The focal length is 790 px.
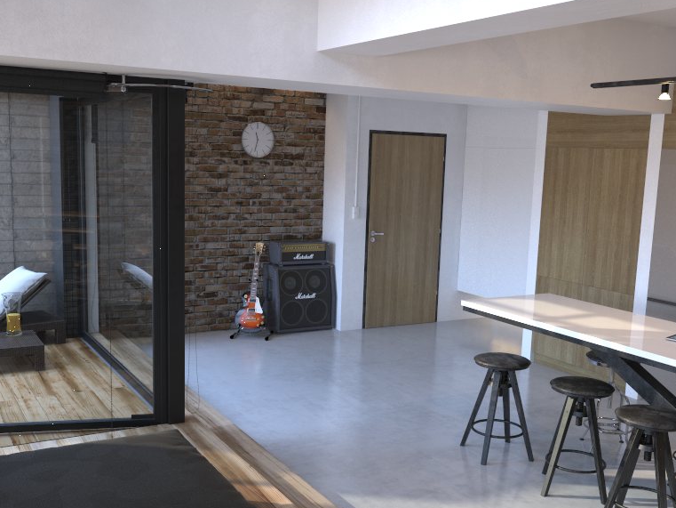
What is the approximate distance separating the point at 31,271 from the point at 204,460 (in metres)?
1.86

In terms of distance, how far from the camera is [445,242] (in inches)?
353

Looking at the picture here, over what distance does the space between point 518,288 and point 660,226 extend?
7.68 ft

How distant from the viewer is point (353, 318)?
848 cm

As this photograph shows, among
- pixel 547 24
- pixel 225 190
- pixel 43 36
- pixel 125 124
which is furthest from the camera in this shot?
pixel 225 190

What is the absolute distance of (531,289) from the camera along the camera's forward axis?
7281 millimetres

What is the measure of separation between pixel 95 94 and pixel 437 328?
5.25 m

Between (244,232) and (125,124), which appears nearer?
(125,124)

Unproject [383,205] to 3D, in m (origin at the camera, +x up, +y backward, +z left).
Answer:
(0.52, -8.47, -0.49)

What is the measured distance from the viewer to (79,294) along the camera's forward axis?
463 centimetres

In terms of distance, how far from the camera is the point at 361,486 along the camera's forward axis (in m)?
4.45

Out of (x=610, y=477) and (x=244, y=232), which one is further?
(x=244, y=232)

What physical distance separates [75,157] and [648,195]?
13.9 feet

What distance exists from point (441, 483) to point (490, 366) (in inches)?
30.7

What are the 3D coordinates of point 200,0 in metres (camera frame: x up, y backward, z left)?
(1.28, -4.07, 0.70)

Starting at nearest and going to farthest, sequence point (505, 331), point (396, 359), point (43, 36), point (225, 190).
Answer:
point (43, 36) → point (396, 359) → point (225, 190) → point (505, 331)

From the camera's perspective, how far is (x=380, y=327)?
8.63 m

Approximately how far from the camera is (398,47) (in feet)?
13.6

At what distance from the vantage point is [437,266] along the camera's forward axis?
8928 mm

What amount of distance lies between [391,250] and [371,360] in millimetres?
1729

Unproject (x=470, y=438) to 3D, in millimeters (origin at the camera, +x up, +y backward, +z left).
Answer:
(-1245, -5273, -896)

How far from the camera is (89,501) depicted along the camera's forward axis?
9.43 ft

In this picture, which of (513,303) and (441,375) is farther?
(441,375)
